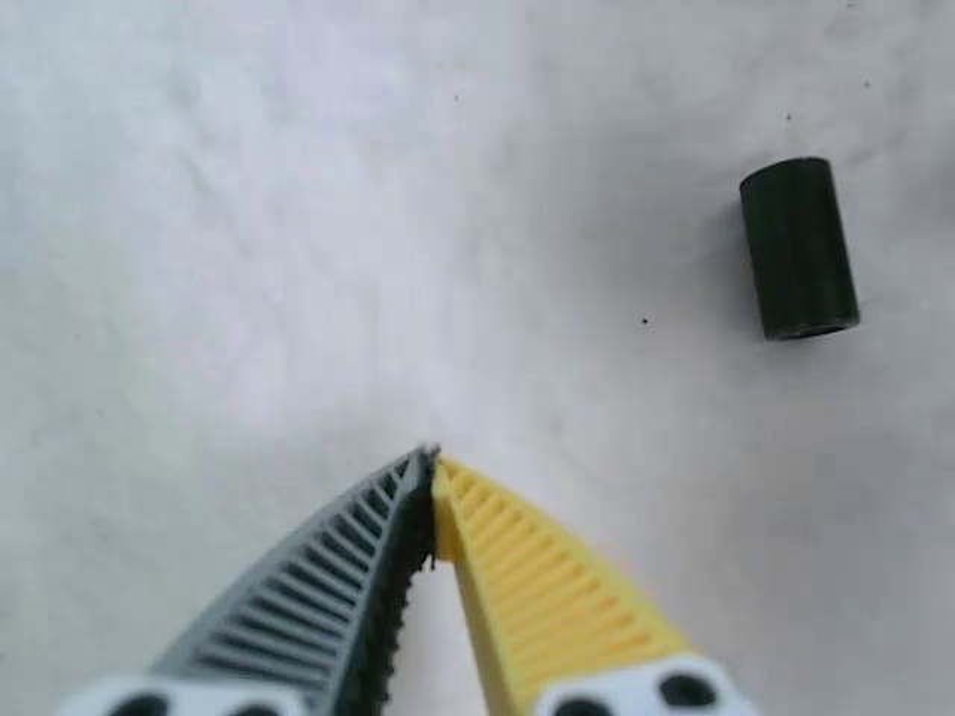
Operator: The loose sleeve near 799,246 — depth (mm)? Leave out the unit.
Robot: 140
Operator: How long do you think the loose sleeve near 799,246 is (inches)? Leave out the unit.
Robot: 1.5
